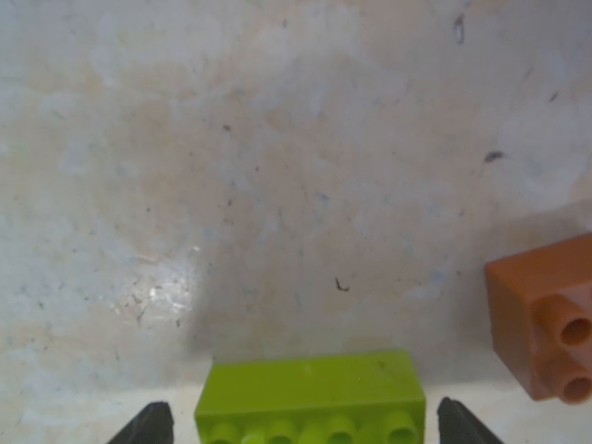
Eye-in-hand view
During a right-to-left gripper sweep in the camera's view, is the brown square reached after or before the gripper's present spot?
Answer:
Before.
To bring the brown square horizontally closer to the lime oblong brick at pixel (310, 417), is moving it rightward in the image the wrong way?
Answer:
Yes.
